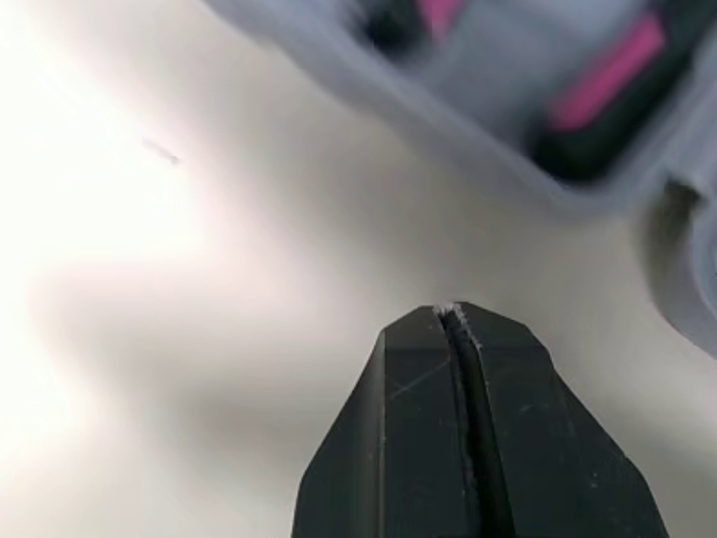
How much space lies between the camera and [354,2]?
12.8 centimetres

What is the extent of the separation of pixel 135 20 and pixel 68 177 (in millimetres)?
32

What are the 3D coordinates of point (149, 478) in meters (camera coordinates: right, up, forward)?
(-0.033, -0.033, 0.113)

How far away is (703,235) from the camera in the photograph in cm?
11.1

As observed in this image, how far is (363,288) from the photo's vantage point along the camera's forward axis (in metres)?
0.12

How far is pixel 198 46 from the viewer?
0.433 ft

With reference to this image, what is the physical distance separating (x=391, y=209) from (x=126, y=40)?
0.06 metres

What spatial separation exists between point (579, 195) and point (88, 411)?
87mm

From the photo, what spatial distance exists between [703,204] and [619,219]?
1.5 centimetres

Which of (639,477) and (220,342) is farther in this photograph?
(220,342)

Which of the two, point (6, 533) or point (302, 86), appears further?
point (302, 86)

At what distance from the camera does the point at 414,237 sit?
0.405 feet

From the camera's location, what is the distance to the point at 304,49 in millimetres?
129

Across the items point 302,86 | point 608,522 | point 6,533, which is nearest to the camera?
point 608,522

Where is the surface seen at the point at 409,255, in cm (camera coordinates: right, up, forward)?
(0.9, 0.3, 12.3)

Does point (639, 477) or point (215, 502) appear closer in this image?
point (639, 477)

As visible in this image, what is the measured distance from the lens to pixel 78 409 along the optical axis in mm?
115

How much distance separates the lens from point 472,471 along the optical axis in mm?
62

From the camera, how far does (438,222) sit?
0.12 m

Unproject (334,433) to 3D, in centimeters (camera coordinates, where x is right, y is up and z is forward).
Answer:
(-0.2, -1.6, 7.0)

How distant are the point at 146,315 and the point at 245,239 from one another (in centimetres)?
2.1

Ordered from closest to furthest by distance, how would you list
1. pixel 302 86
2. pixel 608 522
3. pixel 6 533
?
pixel 608 522, pixel 6 533, pixel 302 86
